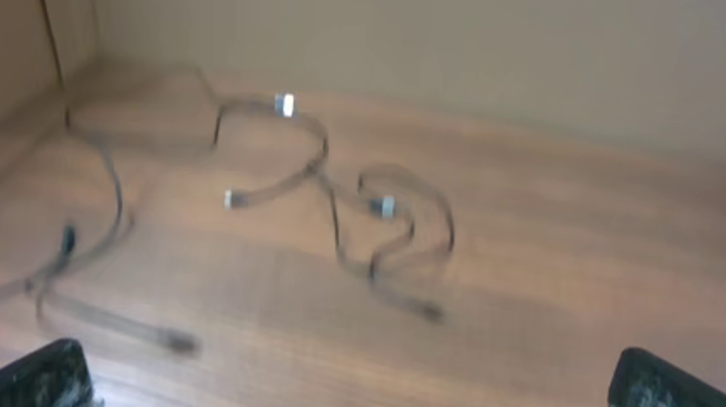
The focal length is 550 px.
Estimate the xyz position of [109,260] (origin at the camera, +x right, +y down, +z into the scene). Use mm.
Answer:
(-268, 60, 574)

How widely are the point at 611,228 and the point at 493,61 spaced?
0.317 m

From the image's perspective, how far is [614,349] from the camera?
22.08 inches

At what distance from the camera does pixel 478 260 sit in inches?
25.28

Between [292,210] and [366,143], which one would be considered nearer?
[292,210]

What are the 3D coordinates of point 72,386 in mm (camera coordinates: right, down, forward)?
(-48, 30, 91)

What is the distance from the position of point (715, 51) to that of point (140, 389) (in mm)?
867

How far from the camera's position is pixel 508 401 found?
1.641 feet

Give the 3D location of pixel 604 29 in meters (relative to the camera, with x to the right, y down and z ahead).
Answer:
(0.359, -0.260, 0.797)

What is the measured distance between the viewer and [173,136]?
0.766 meters

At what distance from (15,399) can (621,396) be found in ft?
0.310

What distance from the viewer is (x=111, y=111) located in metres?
0.803

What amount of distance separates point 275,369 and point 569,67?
0.640m

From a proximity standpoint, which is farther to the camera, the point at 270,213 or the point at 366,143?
the point at 366,143

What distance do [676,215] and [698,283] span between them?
0.138 m

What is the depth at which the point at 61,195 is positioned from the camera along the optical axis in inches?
25.36

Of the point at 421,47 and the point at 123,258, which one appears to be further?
the point at 421,47

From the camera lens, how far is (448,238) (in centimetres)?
66.6

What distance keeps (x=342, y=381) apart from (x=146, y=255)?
0.838ft

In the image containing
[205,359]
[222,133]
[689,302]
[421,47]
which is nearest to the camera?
[205,359]

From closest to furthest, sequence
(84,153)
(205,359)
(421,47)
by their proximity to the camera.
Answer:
(205,359)
(84,153)
(421,47)

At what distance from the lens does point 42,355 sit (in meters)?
0.083

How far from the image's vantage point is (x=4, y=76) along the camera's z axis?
2.453 ft
